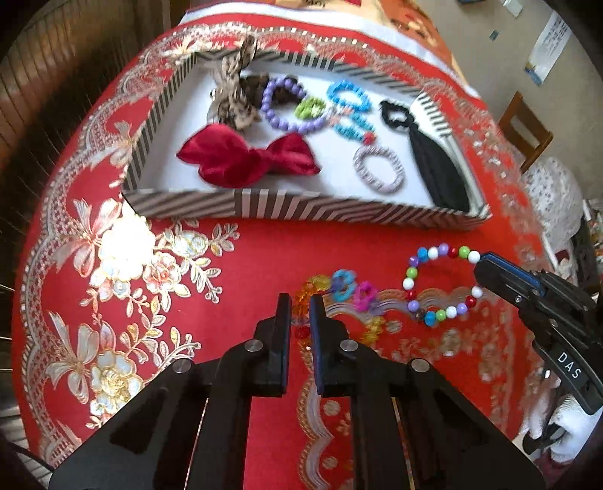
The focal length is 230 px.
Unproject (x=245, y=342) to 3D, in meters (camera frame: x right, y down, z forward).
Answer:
(-0.020, 0.036, 0.081)

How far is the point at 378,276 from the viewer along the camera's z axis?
0.565 ft

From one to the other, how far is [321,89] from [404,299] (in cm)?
25.7

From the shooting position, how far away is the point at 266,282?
15.3 centimetres

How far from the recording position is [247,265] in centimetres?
15.4

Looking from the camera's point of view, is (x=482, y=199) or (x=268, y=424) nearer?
(x=268, y=424)

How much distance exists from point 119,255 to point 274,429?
0.537 feet

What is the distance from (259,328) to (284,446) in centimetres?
10.4

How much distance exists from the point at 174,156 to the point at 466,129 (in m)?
0.49

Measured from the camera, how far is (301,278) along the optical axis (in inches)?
6.25

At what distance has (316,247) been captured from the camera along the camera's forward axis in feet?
0.56

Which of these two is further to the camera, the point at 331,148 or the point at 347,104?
the point at 347,104

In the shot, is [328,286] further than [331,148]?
No

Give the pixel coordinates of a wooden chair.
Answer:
[524, 128]

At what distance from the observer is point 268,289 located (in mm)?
152

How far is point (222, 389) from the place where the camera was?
0.06m

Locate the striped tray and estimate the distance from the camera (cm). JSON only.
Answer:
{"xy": [286, 207], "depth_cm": 15.1}

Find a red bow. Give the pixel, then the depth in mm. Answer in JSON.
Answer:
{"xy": [249, 158], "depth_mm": 148}

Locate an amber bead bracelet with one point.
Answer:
(301, 305)

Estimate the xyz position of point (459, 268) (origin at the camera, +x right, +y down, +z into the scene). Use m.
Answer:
(0.163, 0.022, 0.195)

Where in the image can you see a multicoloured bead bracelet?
(439, 287)

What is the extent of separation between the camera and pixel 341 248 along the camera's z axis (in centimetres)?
17.3
